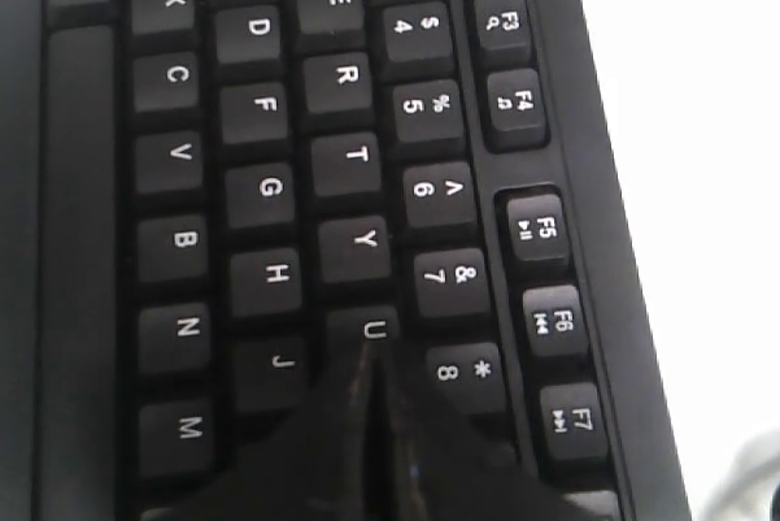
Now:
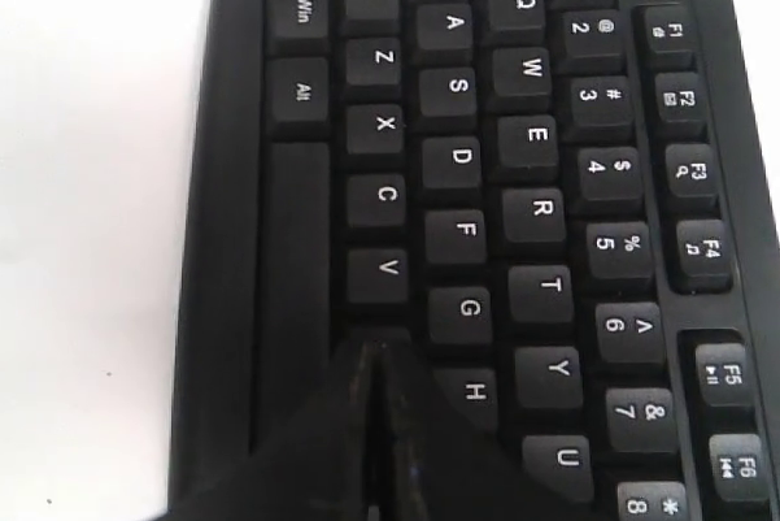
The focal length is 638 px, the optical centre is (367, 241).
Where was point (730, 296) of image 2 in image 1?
[546, 151]
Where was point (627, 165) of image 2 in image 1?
[435, 22]
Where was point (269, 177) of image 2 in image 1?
[49, 68]
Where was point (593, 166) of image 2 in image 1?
[400, 26]
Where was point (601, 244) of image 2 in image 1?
[409, 108]
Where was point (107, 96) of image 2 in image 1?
out of view
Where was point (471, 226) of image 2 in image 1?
[270, 101]
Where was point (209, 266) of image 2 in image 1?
out of view
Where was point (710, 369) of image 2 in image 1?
[523, 224]
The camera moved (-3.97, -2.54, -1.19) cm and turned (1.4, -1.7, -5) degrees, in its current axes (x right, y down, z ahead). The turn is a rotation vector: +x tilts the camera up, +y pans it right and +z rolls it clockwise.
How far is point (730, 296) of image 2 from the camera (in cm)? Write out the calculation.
Same point in image 1: (546, 151)
Lens distortion: small
With the camera's turn undone = (546, 151) rotated by (-1.4, 1.7, 5) degrees = (573, 183)
Shift in x = 573 - 730 = -157 px
Pixels from centre = 573 - 367 = 206 px
Depth = (focal length × move right - pixels from centre × move ahead) / shift = (638 × (-3.97) - 206 × (-1.19)) / (-157) = (-2532.86 - (-245.14)) / (-157) = -2287.72 / (-157) = 14.6 cm
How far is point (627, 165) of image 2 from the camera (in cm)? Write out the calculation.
Same point in image 1: (435, 22)
Lens distortion: small
With the camera's turn undone = (435, 22) rotated by (-1.4, 1.7, 5) degrees = (472, 46)
Shift in x = 472 - 627 = -155 px
Pixels from centre = 472 - 367 = 105 px
Depth = (focal length × move right - pixels from centre × move ahead) / shift = (638 × (-3.97) - 105 × (-1.19)) / (-155) = (-2532.86 - (-124.95)) / (-155) = -2407.91 / (-155) = 15.5 cm
